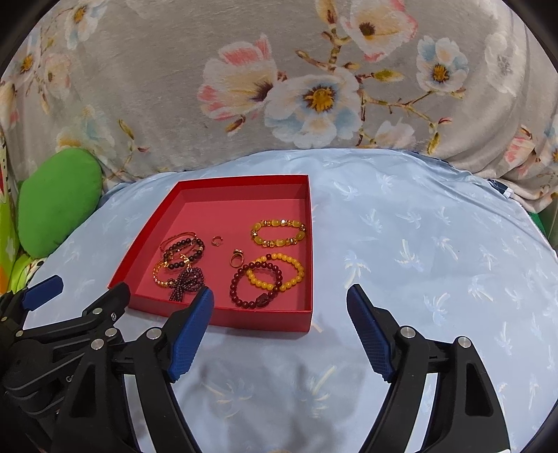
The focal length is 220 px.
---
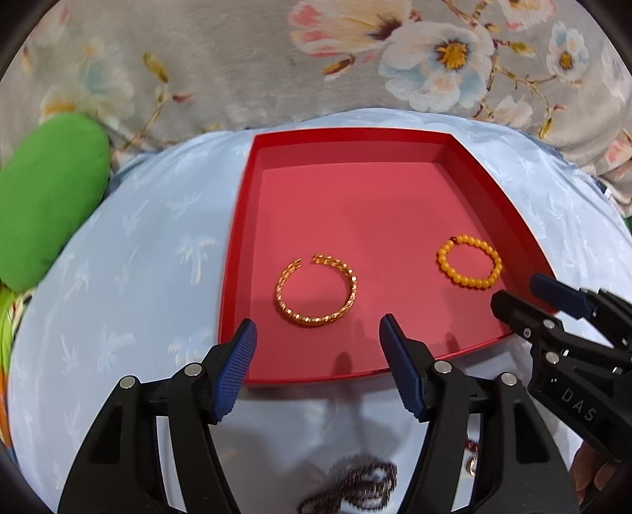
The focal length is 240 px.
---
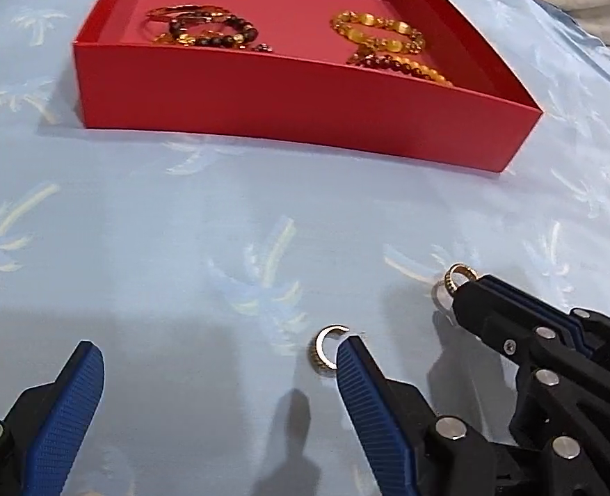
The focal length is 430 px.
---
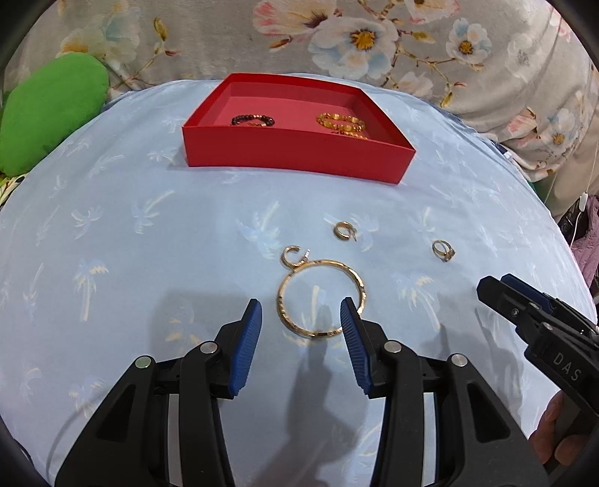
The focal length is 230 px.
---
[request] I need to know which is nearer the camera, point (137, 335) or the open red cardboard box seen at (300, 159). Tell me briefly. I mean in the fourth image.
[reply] Going with point (137, 335).
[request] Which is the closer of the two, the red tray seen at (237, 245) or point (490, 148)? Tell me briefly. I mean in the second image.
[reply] The red tray seen at (237, 245), it seems.
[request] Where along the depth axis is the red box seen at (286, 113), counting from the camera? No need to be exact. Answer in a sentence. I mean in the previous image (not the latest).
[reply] The depth is 189 mm.
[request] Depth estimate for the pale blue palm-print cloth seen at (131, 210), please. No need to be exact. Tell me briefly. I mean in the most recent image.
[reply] About 168 mm from the camera.
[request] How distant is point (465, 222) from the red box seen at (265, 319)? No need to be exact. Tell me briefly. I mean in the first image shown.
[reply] Estimated: 401 mm.
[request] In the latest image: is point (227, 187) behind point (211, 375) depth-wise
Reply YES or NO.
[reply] YES.
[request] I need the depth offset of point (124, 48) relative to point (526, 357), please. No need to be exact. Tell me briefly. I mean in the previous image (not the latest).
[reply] by 30 mm
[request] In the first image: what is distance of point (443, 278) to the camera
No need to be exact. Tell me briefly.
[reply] Somewhere near 230 mm.
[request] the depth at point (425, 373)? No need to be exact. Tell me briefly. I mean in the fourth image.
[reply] Close to 64 mm.
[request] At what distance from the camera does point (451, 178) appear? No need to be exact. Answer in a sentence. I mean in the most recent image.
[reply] Its depth is about 298 mm.
